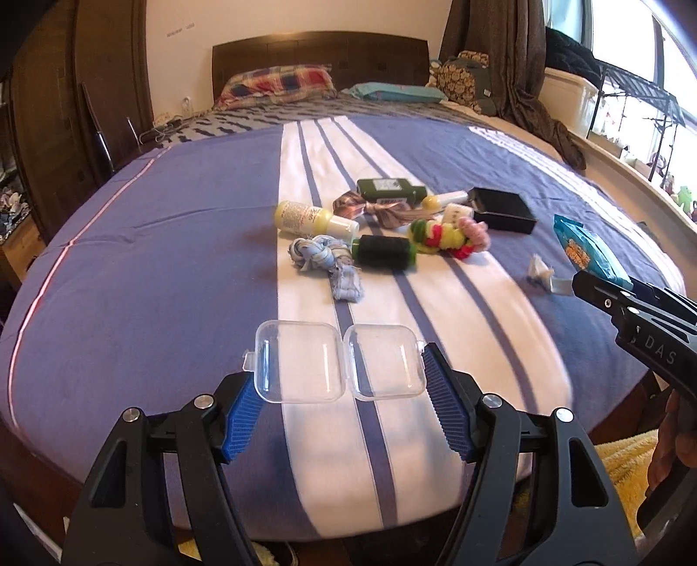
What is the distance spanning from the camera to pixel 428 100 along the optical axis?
4.150 ft

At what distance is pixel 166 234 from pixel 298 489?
30.9 centimetres

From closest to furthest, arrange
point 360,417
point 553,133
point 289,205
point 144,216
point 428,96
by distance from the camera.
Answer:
1. point 360,417
2. point 289,205
3. point 144,216
4. point 553,133
5. point 428,96

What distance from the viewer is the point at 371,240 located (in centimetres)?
22.2

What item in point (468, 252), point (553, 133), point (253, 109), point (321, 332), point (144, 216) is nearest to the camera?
point (321, 332)

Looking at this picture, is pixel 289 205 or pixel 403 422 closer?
pixel 403 422

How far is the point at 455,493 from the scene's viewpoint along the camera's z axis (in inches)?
4.37

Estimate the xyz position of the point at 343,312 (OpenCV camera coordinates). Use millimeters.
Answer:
(-4, 23, 193)

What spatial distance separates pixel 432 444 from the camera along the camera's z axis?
126 millimetres

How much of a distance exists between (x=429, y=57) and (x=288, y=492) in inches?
86.59

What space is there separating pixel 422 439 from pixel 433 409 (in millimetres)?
19

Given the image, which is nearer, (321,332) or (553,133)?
(321,332)

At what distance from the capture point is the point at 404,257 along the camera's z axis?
21.7 cm

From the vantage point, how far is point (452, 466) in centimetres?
12.1

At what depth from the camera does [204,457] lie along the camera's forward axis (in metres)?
0.045

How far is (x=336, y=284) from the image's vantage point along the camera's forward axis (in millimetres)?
211

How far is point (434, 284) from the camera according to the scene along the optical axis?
0.692 feet

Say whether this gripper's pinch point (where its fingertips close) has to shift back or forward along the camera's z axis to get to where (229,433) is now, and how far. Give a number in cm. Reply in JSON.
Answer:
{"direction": "back", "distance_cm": 7.1}

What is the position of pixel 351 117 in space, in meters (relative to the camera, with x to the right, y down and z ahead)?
(0.007, -0.522, 0.744)

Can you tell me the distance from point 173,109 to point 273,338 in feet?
7.011

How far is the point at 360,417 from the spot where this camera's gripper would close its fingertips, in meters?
0.043

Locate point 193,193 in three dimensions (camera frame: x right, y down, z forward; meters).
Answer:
(-0.247, -0.139, 0.357)

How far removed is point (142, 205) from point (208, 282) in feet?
0.945

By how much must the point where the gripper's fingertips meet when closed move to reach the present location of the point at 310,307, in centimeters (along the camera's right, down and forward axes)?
(-2.9, -1.5, 6.7)

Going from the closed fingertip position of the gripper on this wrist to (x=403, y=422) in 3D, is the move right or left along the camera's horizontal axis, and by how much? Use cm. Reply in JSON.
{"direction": "right", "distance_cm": 3.0}

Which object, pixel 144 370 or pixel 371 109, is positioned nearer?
pixel 144 370

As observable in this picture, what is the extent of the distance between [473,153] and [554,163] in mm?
401
